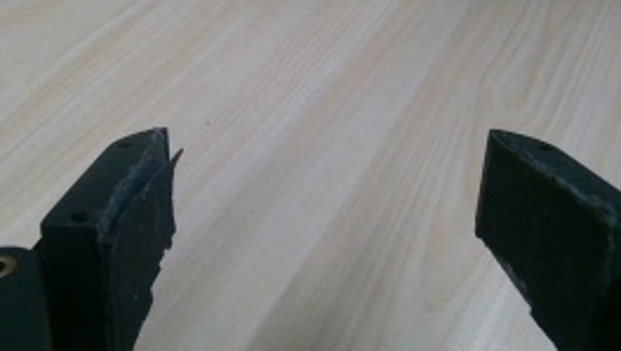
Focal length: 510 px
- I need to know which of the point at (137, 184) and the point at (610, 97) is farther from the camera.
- the point at (610, 97)
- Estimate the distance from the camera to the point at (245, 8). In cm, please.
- 22.2 cm
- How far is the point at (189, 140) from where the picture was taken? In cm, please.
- 18.0 cm
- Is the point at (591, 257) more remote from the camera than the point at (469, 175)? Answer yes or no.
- no
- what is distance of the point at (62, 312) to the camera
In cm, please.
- 7.0 cm
